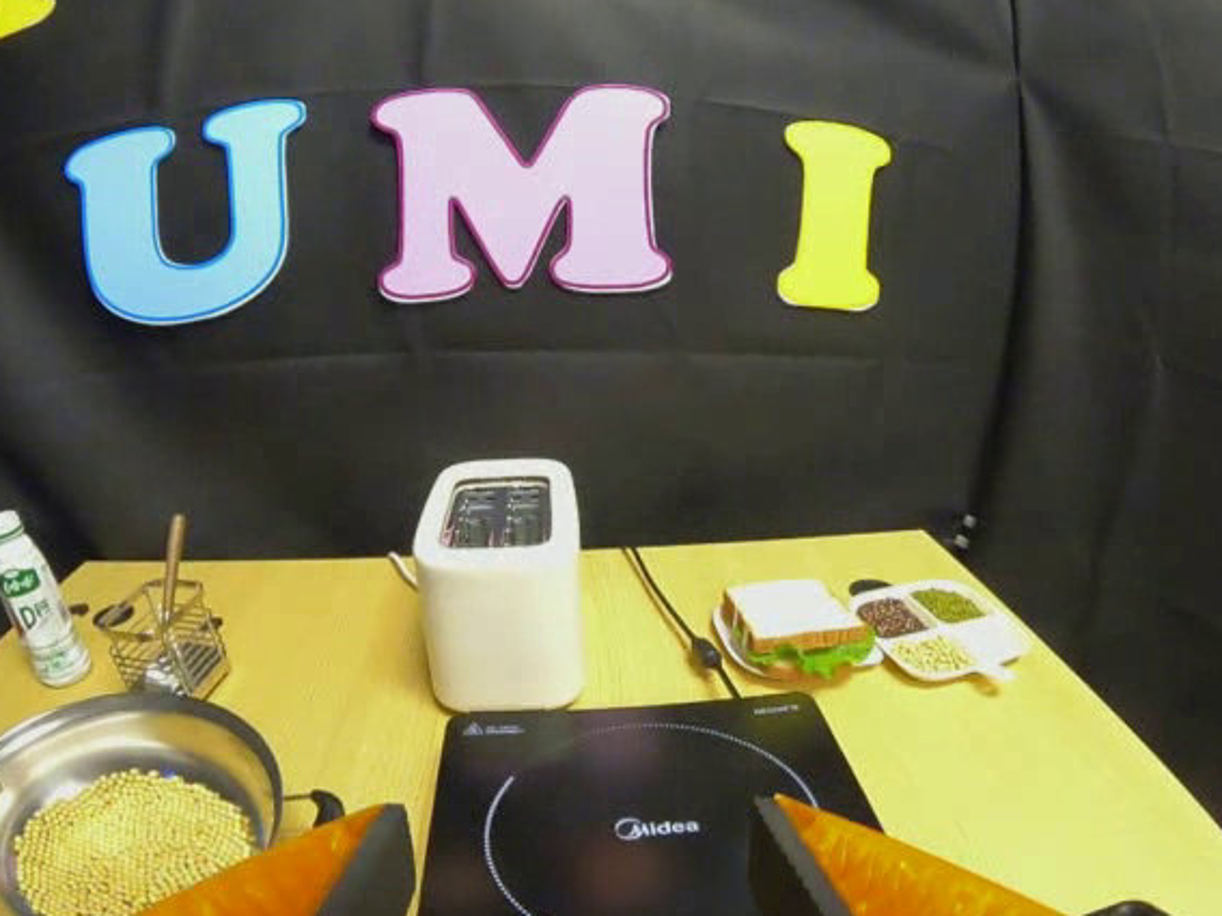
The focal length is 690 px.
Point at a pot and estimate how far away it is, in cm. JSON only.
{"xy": [108, 805], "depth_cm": 39.9}
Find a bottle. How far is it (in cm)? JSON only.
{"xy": [29, 595], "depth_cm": 51.5}
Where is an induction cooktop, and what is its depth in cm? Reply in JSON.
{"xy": [639, 884], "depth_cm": 34.1}
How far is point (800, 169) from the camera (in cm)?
79.8
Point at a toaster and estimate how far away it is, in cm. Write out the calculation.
Position in the image: (496, 583)
Edge pixels: (417, 588), (581, 582)
Size in pixels = √((581 − 417)² + (588 − 582)²) = 164 px
True size ≈ 12.1 cm
Depth = focal length × true size ÷ size in pixels = 690 × 12.1 ÷ 164 = 50.9 cm
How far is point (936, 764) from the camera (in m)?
0.454
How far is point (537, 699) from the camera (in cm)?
54.3
